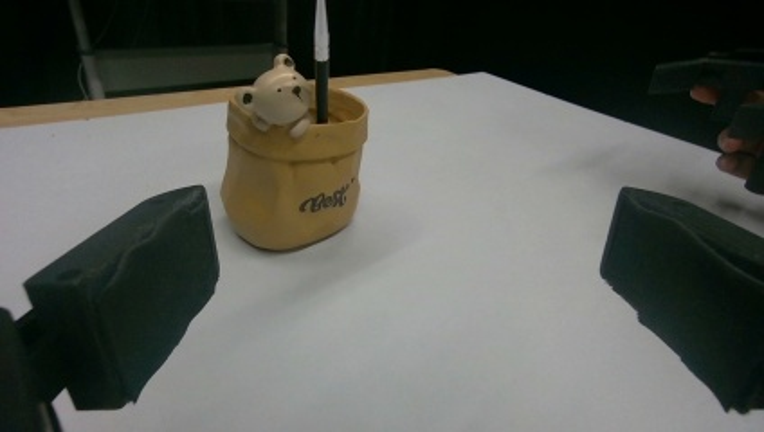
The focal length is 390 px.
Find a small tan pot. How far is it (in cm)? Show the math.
Pixel: (291, 189)
Endpoints: (228, 162), (357, 174)
Size in the image = sqrt((357 - 228)^2 + (174 - 162)^2) = 130 px
Actual size: about 7.2 cm
Depth = focal length * actual size / size in the image = 390 * 7.2 / 130 = 21.6 cm
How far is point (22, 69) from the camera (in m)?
1.470
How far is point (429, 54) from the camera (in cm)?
140.3
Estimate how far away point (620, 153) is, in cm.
45.7
